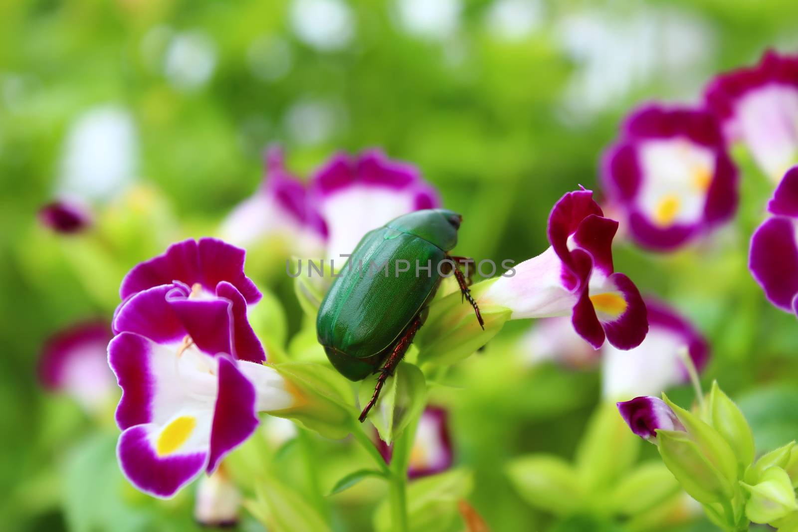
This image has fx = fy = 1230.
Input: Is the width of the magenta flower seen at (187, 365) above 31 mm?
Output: no
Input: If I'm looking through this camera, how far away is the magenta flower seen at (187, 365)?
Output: Its depth is about 13.5 cm.
